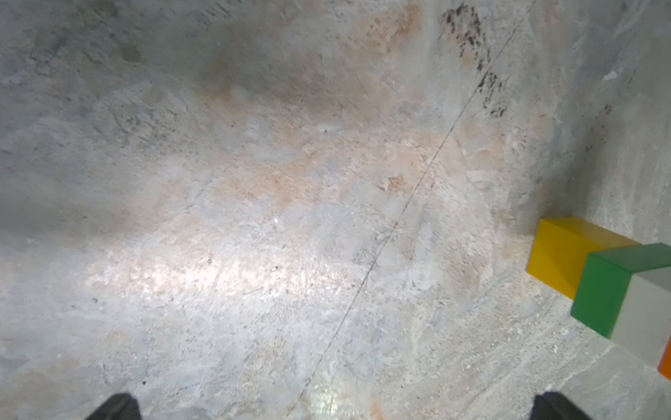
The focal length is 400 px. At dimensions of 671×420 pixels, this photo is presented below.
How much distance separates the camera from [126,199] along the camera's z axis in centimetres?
13.0

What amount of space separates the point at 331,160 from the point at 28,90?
3.85 inches

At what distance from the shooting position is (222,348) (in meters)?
0.165

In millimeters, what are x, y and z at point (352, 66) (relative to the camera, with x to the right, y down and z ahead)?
(6, -51, 148)

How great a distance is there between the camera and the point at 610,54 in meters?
0.209

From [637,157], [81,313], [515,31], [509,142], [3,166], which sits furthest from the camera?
[637,157]

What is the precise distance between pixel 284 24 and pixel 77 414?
14.8 cm

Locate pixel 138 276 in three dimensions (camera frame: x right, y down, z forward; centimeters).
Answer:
(-6.8, 2.1, 14.0)

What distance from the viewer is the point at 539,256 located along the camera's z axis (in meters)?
0.231

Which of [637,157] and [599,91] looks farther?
[637,157]

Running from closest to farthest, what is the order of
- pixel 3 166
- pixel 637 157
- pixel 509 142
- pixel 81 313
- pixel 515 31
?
pixel 3 166 < pixel 81 313 < pixel 515 31 < pixel 509 142 < pixel 637 157

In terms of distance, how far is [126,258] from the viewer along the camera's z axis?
136mm

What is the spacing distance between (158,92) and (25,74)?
0.033 m

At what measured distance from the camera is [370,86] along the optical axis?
15.4cm

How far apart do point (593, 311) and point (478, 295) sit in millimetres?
54

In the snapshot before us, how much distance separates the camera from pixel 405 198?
0.180 metres

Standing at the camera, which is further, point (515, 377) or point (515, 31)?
point (515, 377)

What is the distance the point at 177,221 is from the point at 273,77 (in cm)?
5.8

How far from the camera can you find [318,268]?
172 mm

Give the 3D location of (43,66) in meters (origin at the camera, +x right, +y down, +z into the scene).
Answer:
(-0.081, -0.037, 0.108)

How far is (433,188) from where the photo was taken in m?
0.186

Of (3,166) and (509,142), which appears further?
(509,142)

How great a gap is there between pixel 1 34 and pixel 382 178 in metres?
0.132
